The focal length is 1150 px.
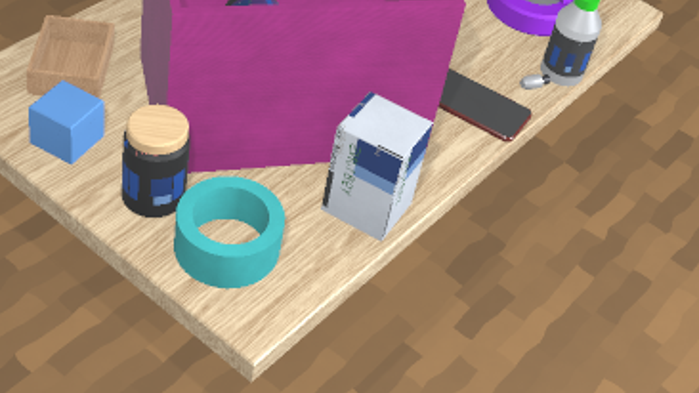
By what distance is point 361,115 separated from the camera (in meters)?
1.165

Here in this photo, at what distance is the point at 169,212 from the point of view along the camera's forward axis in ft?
3.903

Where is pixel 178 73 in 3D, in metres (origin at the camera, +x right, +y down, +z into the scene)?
(-0.170, -0.123, 1.136)

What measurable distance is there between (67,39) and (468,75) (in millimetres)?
491

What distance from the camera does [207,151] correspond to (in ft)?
4.028

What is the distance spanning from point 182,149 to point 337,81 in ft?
0.586

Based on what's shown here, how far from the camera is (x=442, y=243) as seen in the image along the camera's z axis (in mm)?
2341

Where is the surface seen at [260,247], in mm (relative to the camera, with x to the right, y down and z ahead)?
(-86, 48, 1126)

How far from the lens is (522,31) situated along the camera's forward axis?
1505 millimetres

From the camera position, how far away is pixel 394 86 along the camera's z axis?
48.24 inches

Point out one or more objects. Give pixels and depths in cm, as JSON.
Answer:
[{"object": "tray", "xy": [71, 56], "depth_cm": 134.1}, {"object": "box", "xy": [375, 165], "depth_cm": 115.3}, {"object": "phone", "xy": [484, 107], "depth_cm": 138.1}, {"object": "bottle", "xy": [573, 39], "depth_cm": 139.2}]

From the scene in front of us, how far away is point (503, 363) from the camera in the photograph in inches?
84.96

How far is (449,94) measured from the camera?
138.8 centimetres
